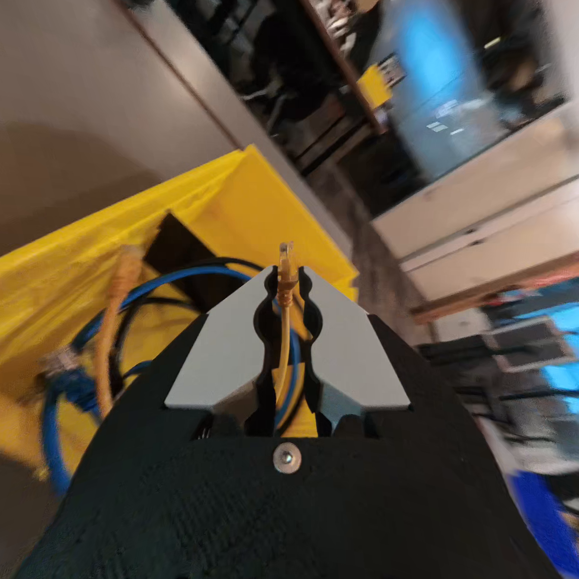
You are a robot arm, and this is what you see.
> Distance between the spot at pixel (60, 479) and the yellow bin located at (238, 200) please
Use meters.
Estimated: 0.28 meters.
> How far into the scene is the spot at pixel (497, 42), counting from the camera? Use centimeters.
255 centimeters or so.
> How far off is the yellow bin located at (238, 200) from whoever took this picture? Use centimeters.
31 centimeters, roughly.
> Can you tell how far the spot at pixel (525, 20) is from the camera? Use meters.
The camera is 2.43 meters from the spot at pixel (525, 20).
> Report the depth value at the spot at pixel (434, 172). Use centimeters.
About 343 centimeters from the camera.
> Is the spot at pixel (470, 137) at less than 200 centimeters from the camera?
no
